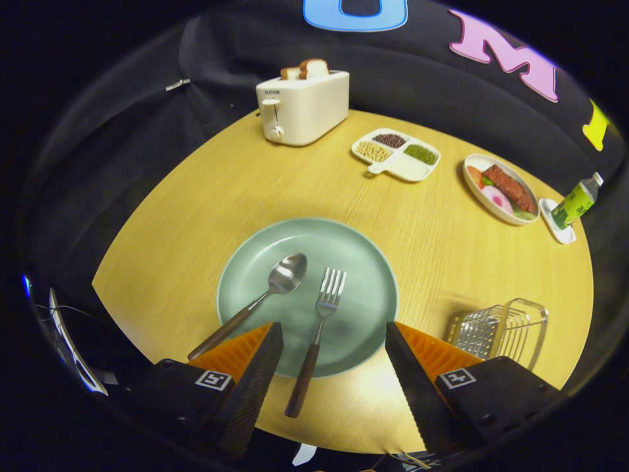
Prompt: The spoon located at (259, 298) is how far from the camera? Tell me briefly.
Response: About 0.225m.

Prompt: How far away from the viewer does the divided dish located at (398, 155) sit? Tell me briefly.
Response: 0.358m.

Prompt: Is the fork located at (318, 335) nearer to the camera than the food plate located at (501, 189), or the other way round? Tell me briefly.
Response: The fork sits closer.

